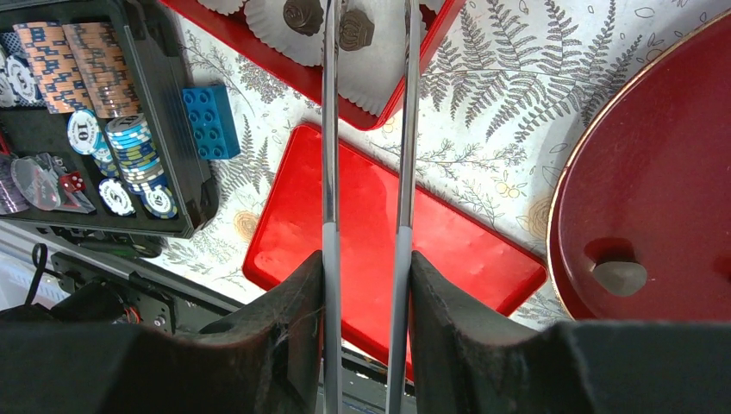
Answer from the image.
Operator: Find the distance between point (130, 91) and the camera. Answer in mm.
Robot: The depth is 295 millimeters.
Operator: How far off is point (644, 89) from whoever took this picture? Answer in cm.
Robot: Around 23.2 centimeters.
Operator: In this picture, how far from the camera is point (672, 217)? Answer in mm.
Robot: It's about 264 millimeters away.
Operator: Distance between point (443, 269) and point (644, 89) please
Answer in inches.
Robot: 7.9 inches or so.
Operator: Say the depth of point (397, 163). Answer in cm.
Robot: About 31.3 centimeters.
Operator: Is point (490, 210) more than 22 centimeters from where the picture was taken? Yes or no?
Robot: yes
